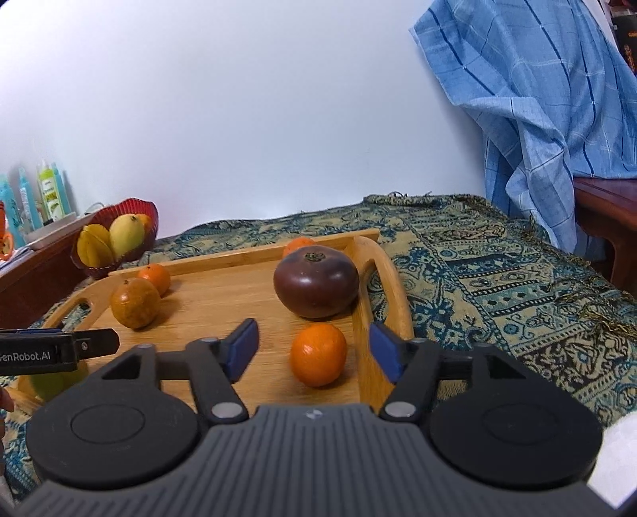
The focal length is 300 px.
the spot at pixel 357,11 camera depth: 0.500 meters
the spot at pixel 278,13 ↔ the small orange seen at 317,354 distance: 0.707 meters
measured depth of the dark purple fruit seen at 317,286: 0.207 meters
distant one of the spot at pixel 98,86, the small orange seen at 317,354: The spot at pixel 98,86
